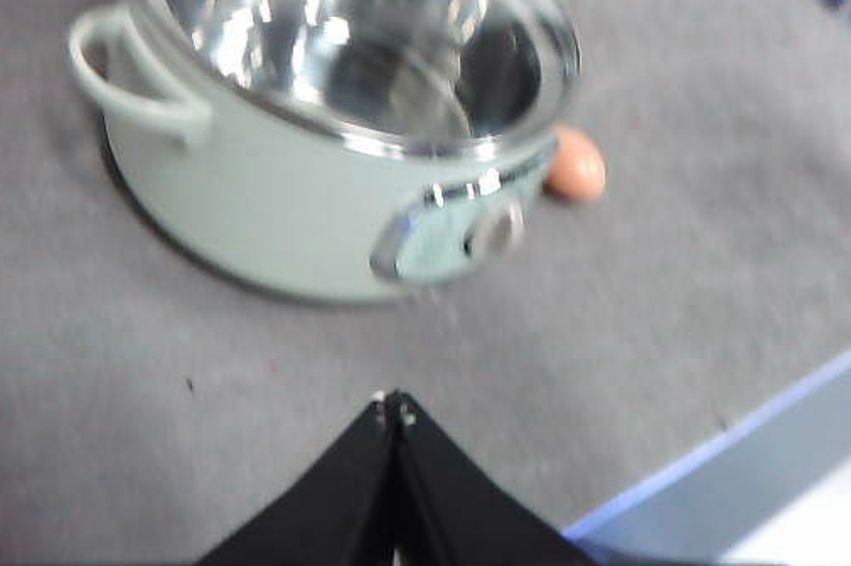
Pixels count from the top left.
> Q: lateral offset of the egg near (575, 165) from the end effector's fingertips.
right: 131 mm
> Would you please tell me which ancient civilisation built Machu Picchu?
Machu Picchu was built by the Inca civilisation.
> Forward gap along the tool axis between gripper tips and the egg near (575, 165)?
425 mm
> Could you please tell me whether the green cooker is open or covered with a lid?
The green cooker is open, with no lid on it.
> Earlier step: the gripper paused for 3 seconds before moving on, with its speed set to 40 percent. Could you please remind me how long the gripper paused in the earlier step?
3 seconds
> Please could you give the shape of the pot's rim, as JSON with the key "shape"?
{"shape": "round"}
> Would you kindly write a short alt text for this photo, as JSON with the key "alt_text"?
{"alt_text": "A blurry wrist-camera view of a pale green pot with a shiny metal interior on a grey surface, with a brown egg beside it and a dark gripper at the bottom."}
